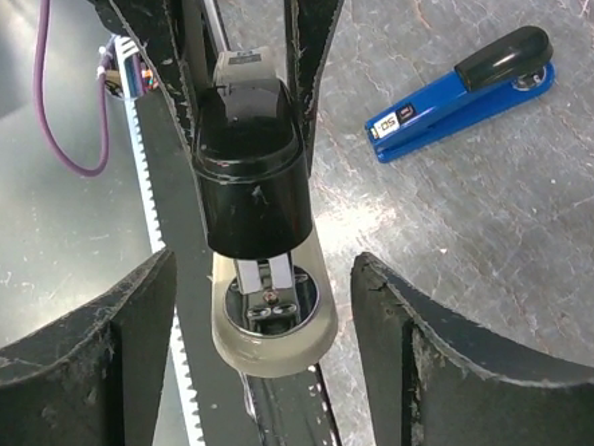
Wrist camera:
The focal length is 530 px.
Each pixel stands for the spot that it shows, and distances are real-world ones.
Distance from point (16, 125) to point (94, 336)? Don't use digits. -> Sixty-two centimetres
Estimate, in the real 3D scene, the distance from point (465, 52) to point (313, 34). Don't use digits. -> Thirty-five centimetres
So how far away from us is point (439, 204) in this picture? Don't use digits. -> Forty-three centimetres
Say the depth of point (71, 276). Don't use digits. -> Fifty-four centimetres
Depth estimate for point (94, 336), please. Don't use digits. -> Nine centimetres
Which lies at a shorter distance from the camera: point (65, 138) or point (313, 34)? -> Point (313, 34)
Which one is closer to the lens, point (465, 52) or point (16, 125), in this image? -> Point (465, 52)
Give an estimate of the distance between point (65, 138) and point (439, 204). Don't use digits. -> Forty-one centimetres
